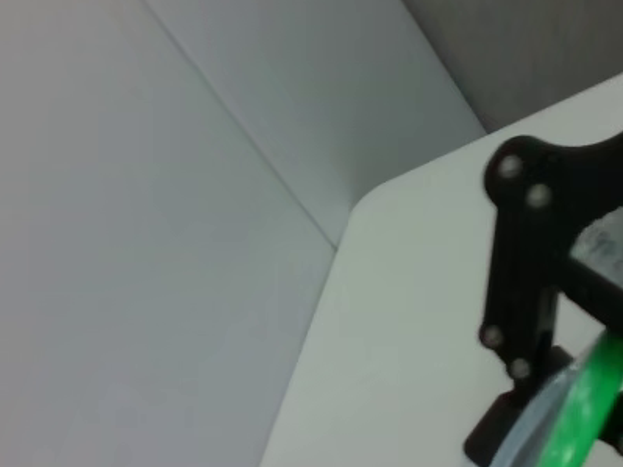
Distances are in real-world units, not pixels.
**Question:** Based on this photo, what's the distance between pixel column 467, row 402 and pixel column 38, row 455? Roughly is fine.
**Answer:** roughly 20 cm

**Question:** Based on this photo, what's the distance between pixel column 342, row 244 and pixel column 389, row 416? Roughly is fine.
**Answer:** roughly 21 cm

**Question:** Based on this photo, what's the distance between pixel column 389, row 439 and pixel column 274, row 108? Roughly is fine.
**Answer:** roughly 26 cm

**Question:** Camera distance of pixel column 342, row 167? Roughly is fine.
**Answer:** roughly 68 cm

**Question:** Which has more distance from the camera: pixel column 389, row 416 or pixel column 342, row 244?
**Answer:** pixel column 342, row 244

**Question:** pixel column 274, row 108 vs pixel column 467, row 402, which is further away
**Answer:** pixel column 274, row 108

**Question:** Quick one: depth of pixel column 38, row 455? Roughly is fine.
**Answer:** roughly 43 cm

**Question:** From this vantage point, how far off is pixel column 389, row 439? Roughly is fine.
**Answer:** roughly 45 cm

